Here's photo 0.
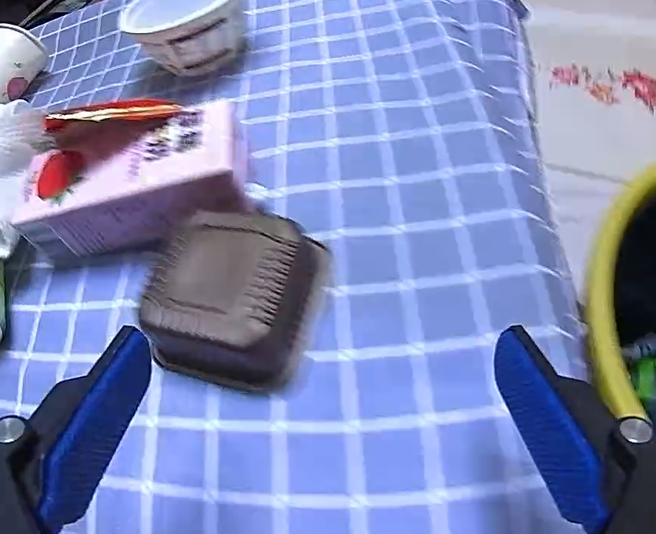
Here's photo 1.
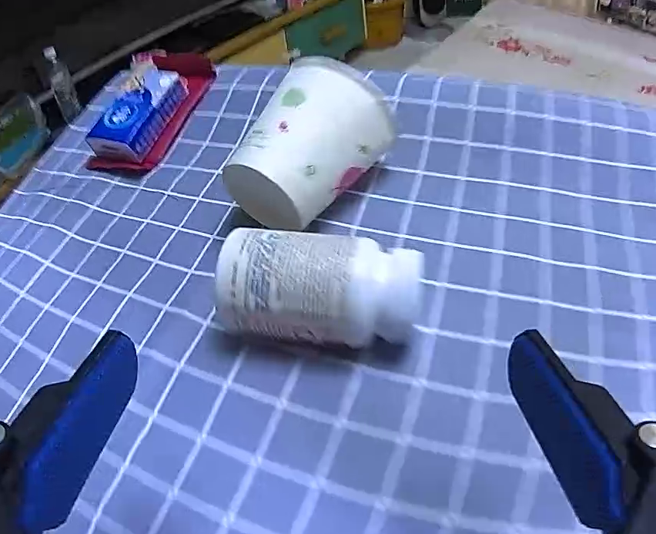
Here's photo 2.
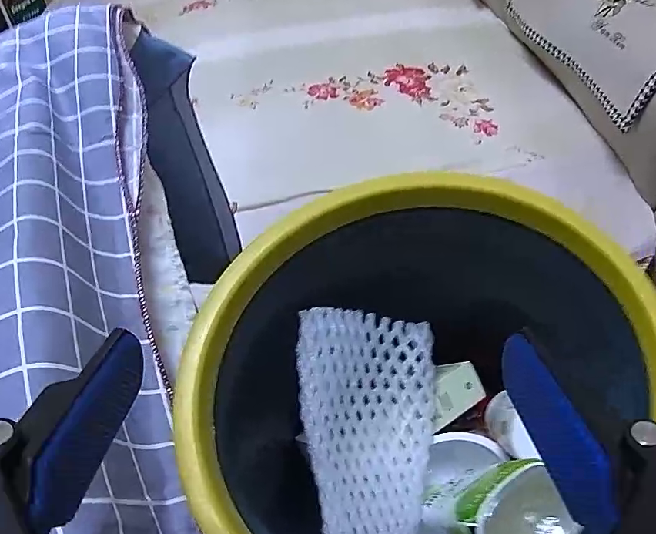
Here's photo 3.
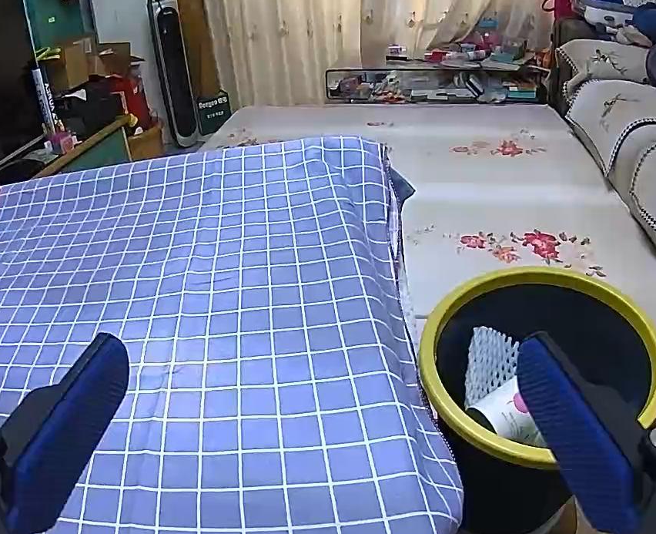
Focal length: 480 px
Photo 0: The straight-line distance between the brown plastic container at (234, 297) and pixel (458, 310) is 3.2 inches.
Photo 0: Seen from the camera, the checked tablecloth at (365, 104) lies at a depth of 9.6 inches.
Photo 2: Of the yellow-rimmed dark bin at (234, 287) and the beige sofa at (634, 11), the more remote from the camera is the beige sofa.
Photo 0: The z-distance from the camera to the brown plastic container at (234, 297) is 6.3 inches.
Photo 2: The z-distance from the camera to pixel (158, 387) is 8.4 inches.
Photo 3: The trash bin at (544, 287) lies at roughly 18.0 inches from the camera.
